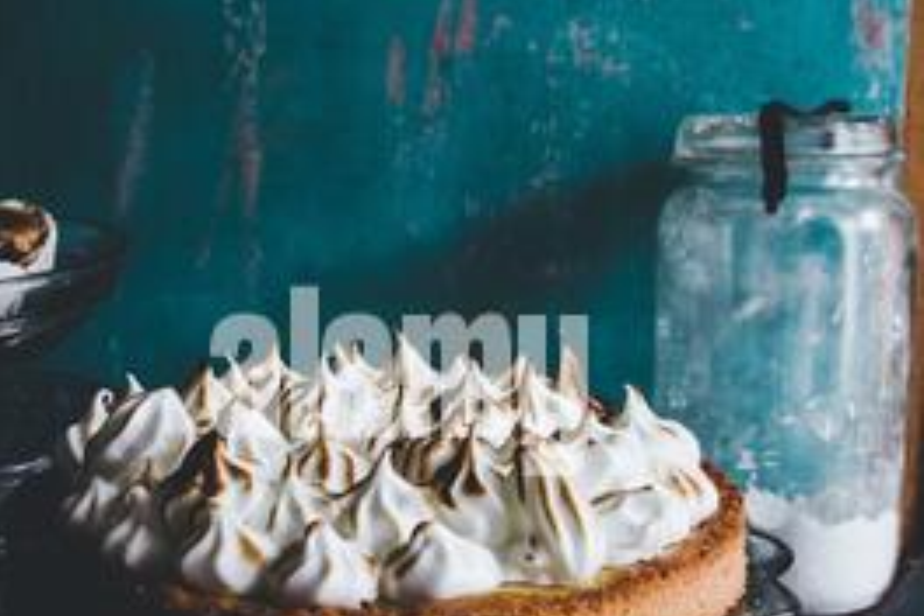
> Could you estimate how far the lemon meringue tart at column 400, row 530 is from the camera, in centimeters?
72.9 cm
